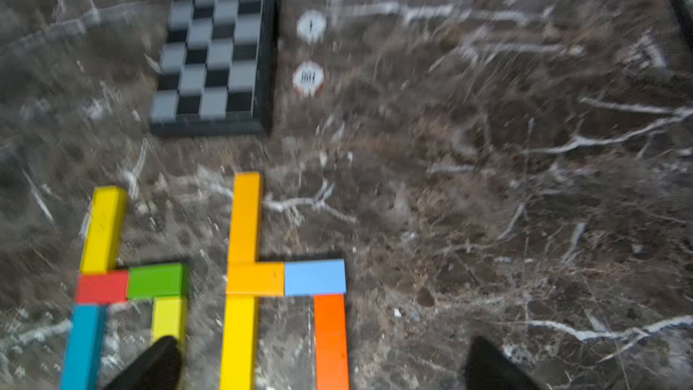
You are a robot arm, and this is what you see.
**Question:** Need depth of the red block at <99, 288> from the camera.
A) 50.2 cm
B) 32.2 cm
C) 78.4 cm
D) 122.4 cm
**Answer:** B

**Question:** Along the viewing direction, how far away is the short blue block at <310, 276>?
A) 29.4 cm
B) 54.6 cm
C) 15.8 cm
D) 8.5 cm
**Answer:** A

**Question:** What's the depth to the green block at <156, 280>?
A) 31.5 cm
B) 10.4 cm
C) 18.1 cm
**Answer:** A

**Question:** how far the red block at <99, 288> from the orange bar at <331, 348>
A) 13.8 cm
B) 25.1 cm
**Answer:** B

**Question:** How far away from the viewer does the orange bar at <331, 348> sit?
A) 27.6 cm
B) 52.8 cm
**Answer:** A

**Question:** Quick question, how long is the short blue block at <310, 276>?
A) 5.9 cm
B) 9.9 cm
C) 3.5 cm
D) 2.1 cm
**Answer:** A

